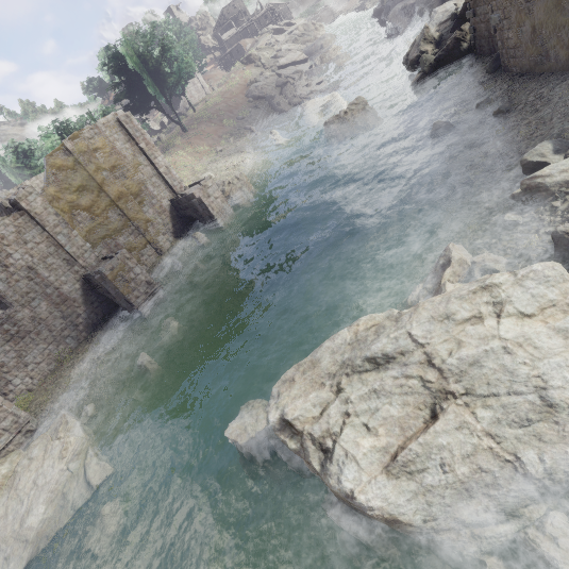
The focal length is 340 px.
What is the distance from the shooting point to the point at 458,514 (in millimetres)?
6365

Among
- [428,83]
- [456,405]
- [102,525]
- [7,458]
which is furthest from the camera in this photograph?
[428,83]

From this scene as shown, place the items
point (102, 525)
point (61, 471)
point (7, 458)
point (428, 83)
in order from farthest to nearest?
1. point (428, 83)
2. point (7, 458)
3. point (61, 471)
4. point (102, 525)

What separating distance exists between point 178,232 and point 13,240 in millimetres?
11113

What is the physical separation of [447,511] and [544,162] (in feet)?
34.6

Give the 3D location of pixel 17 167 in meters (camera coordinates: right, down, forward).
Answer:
(-36.03, -15.75, 45.17)

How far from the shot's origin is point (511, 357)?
21.6 ft

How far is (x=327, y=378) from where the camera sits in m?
7.74

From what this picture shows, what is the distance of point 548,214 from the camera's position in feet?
32.7

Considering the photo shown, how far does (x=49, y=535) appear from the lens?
1211 cm

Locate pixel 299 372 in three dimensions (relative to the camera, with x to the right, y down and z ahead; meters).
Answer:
(0.35, 2.14, 8.20)

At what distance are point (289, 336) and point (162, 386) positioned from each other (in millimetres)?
6632

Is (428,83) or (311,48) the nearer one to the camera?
(428,83)

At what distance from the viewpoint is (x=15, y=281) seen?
18830mm

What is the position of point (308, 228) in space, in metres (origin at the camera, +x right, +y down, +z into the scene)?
(1.46, -3.40, 20.71)

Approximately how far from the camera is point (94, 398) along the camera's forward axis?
16.9m

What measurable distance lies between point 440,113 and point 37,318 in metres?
26.2

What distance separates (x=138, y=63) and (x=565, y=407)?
49.7m

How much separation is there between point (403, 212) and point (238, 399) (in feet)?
37.0

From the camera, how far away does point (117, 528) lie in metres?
11.4

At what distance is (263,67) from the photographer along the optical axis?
58977 mm

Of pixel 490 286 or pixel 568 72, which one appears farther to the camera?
pixel 568 72

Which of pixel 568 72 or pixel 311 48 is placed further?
pixel 311 48
